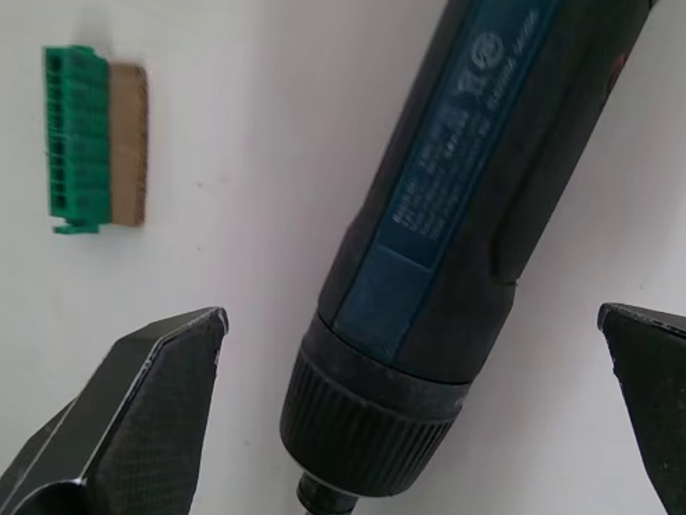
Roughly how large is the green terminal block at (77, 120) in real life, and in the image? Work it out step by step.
Actual size ≈ 5.0 cm
Endpoints: (75, 46), (82, 231)
Size in pixels = sqrt((82 - 75)^2 + (231 - 46)^2) = 185 px
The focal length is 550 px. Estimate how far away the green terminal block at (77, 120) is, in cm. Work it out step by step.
Distance from the camera = focal length * actual size / size in pixels = 550 * 5.0 / 185 = 14.9 cm
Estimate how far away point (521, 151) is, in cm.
9.9
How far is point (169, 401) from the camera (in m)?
0.075
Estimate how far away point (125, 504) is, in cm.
6.4
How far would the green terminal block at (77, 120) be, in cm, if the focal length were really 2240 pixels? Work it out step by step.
Distance from the camera = focal length * actual size / size in pixels = 2240 * 5.0 / 185 = 60.5 cm
